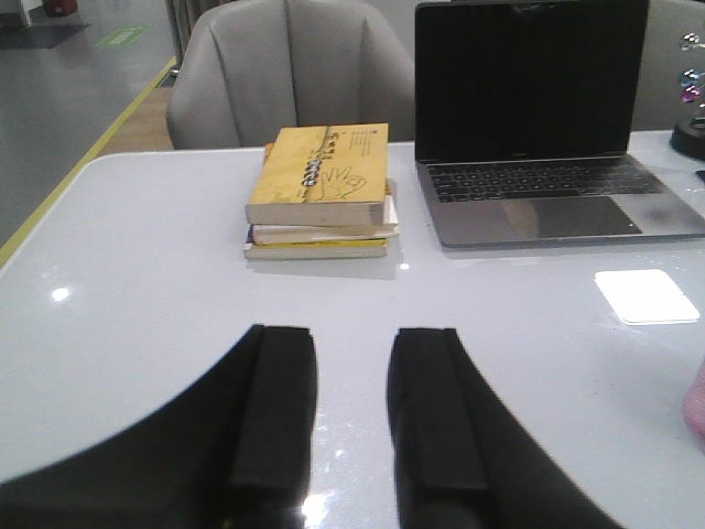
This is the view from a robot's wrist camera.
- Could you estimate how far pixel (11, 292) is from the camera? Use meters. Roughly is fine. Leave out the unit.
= 0.55
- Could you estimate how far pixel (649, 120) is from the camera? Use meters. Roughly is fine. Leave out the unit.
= 1.00
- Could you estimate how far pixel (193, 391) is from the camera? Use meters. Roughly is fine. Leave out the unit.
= 0.09
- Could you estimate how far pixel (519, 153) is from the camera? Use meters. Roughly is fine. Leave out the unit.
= 0.76
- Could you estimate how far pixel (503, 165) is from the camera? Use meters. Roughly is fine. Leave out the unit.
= 0.74
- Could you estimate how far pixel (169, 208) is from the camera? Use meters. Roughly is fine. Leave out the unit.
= 0.68
